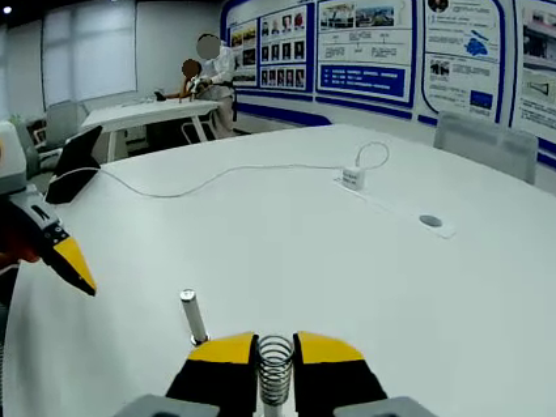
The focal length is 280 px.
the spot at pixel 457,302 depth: 241 mm
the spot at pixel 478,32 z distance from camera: 1270 mm
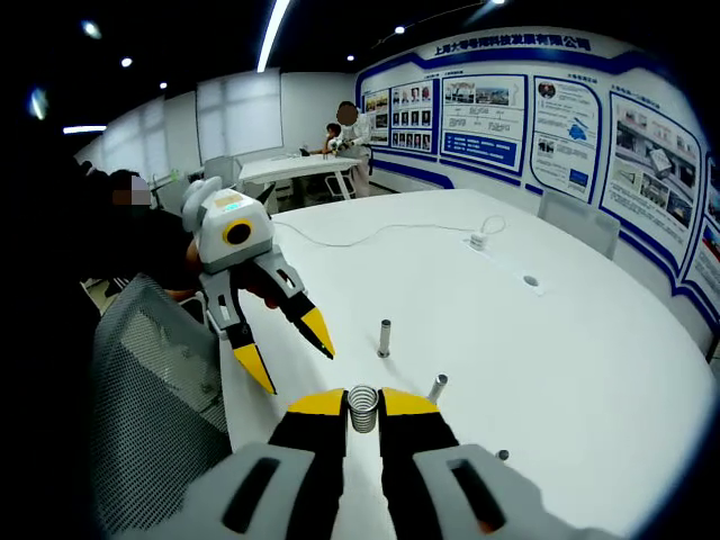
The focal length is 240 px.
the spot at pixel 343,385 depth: 261 mm
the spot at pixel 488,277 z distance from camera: 447 mm
